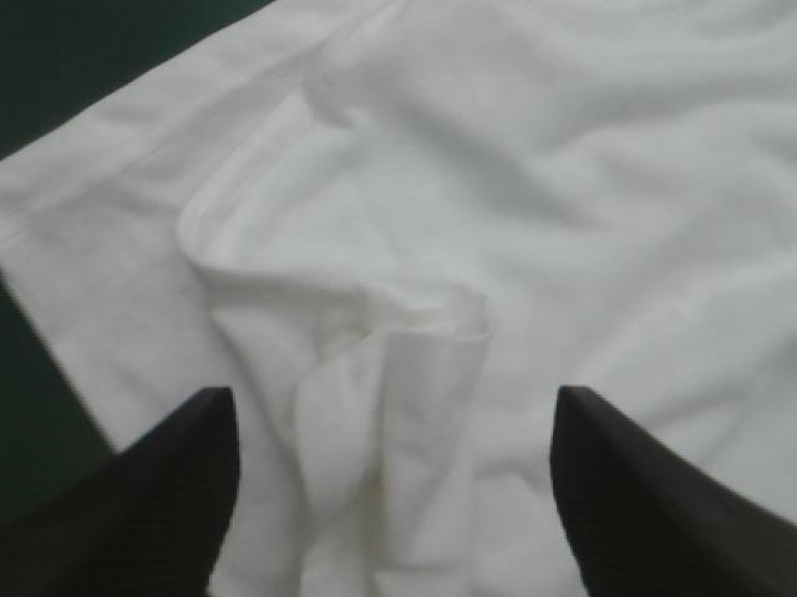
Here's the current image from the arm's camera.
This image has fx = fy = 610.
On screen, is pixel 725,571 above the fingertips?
no
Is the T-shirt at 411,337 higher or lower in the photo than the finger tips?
higher
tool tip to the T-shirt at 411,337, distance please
74 millimeters
